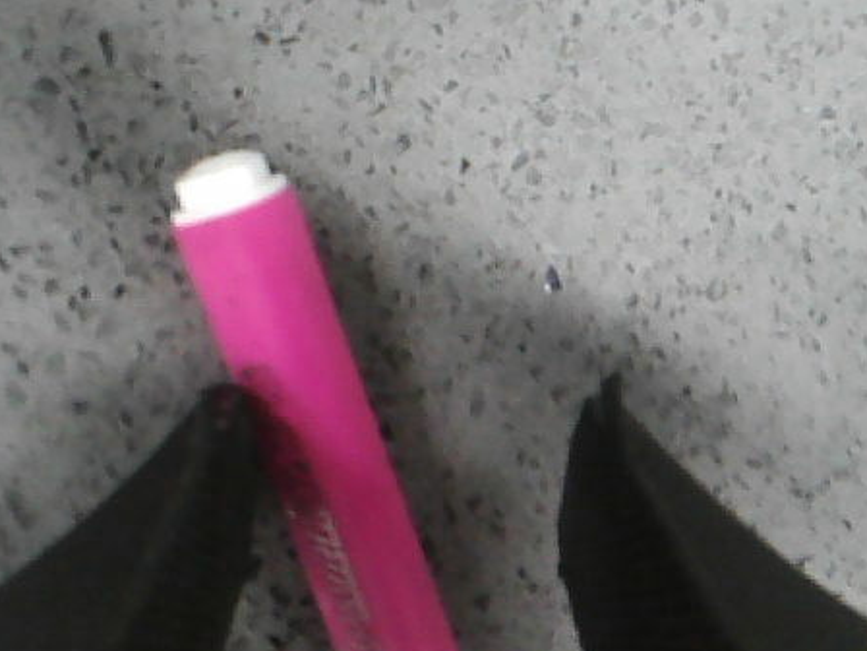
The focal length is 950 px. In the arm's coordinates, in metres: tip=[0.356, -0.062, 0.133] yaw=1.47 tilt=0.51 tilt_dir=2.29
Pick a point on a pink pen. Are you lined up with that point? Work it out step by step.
Pink pen: pixel (306, 386)
Going straight down, the gripper lands at: (388, 448)
Gap right in the picture ≈ -0.011 m
Gap up in the picture ≈ 0.009 m
Picture right, in the arm's axes = (cos(yaw), sin(yaw)) = (cos(1.47), sin(1.47)) = (0.101, 0.995)
Picture up, in the arm's axes = (-sin(yaw), cos(yaw)) = (-0.995, 0.101)
Move = gap right × picture right + gap up × picture up = -0.011 × (0.101, 0.995) + 0.009 × (-0.995, 0.101) = (-0.010, -0.010) m
Goal = tip + move = (0.356, -0.062) + (-0.010, -0.010) = (0.346, -0.072) m
Distance to move = √((-0.010)² + (-0.010)²) = 0.014 m
Lined up (within 0.02 m)? 0.014 < 0.02, so yes
